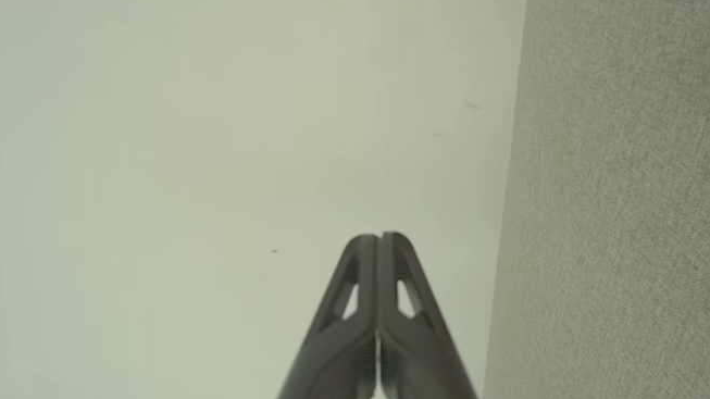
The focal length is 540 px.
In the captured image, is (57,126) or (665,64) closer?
(665,64)

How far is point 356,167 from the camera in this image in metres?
0.552

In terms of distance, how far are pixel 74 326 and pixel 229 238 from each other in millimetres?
202

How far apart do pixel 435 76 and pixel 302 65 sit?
0.130 metres

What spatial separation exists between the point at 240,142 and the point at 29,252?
0.815 ft

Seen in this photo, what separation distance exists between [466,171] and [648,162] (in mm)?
352

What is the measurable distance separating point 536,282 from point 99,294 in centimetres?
45.7

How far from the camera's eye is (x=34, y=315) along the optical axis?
1.918ft

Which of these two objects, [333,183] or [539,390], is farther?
[333,183]

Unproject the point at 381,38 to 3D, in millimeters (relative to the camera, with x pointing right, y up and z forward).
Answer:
(26, 154, 514)

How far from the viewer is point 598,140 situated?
26.8 cm

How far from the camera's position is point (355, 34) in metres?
0.511

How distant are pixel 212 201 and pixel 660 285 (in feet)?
1.437

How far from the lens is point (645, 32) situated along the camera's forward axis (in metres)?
0.225

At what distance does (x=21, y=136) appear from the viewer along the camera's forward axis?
1.708 ft

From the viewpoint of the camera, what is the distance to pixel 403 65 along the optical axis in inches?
20.61

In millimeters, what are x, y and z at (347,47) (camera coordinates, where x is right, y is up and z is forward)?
(-6, 145, 515)

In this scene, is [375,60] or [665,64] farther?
[375,60]

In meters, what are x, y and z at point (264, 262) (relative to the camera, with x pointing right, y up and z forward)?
(-0.097, -0.068, 0.580)

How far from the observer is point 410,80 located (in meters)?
0.529

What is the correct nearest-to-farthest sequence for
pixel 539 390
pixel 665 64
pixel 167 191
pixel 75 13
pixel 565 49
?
pixel 665 64 → pixel 565 49 → pixel 539 390 → pixel 75 13 → pixel 167 191

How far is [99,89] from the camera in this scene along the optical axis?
510mm

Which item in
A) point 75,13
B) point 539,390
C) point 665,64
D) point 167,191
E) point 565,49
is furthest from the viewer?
point 167,191
